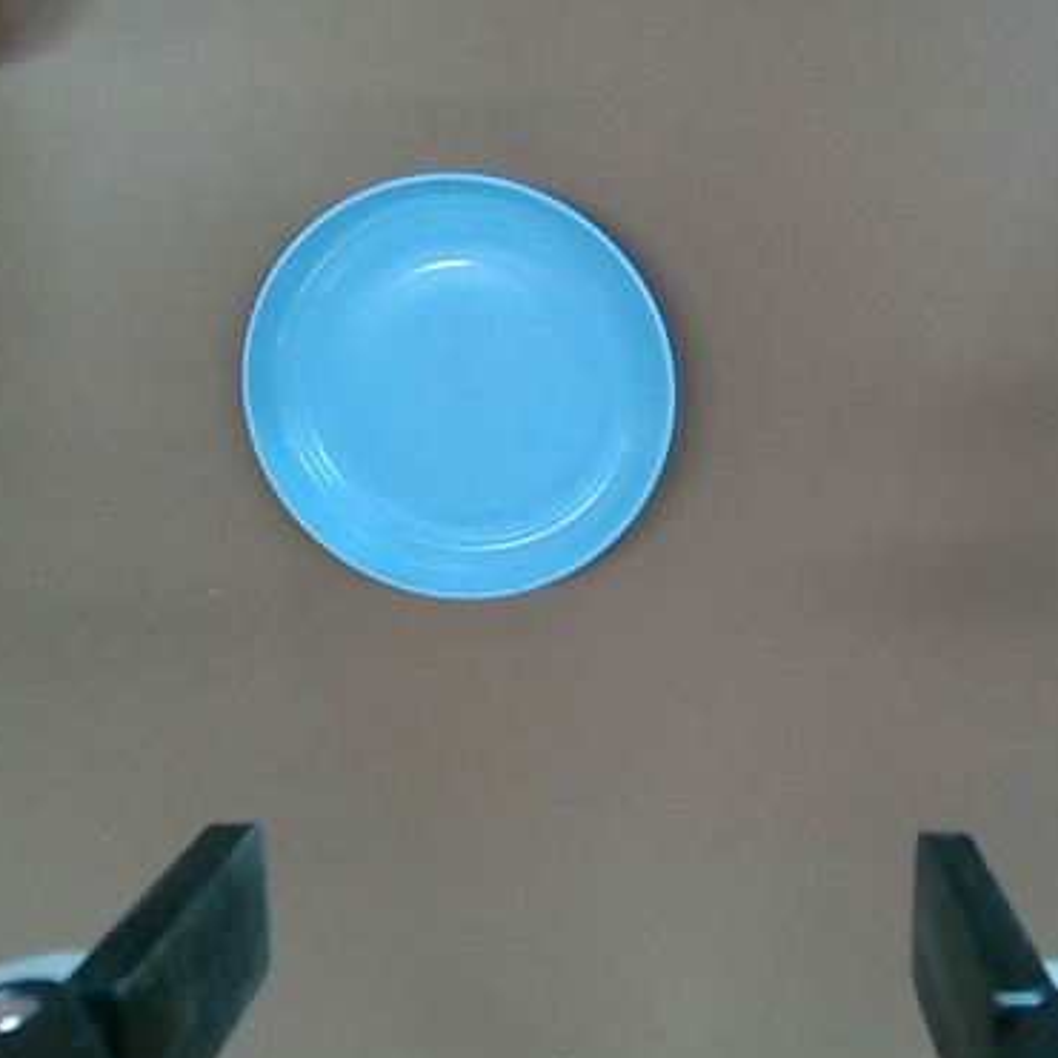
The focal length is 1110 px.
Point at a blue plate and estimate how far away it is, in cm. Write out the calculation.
Position in the image: (458, 390)
Edge pixels: (241, 387), (676, 387)
Span in the image = 676 - 241 = 435 px
Real span ≈ 20.2 cm
Distance from the camera = focal length × real span / span in the image = 1110 × 20.2 / 435 = 51.5 cm
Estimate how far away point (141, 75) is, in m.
0.497
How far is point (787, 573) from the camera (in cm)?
55.4
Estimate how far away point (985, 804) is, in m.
0.585
